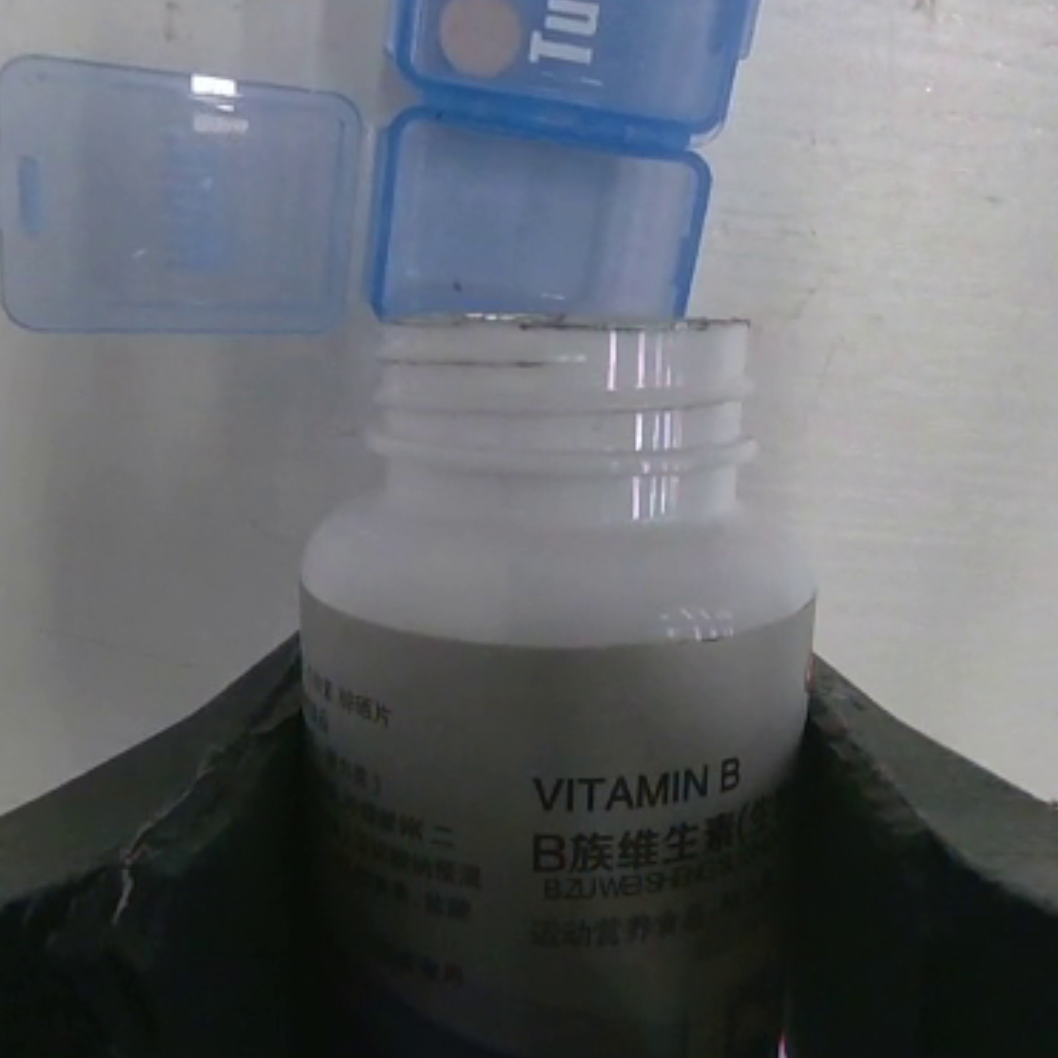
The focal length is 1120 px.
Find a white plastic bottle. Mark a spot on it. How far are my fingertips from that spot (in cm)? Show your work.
Where the fingertips would meet: at (555, 651), depth ~ 14.9 cm
White plastic bottle: at (557, 634), depth ~ 8.9 cm
Forward = object depth - fingertip depth = 8.9 - 14.9 = -6.0 cm
Right of the fingertips ~ 0.0 cm
Down from the fingertips ~ -0.9 cm
Total distance = sqrt(forward**2 + right**2 + down**2) = sqrt((-6.0)**2 + 0.0**2 + (-0.9)**2) = 6.1 cm
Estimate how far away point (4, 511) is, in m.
0.17
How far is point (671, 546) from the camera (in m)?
0.10
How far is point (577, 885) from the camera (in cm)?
9.3
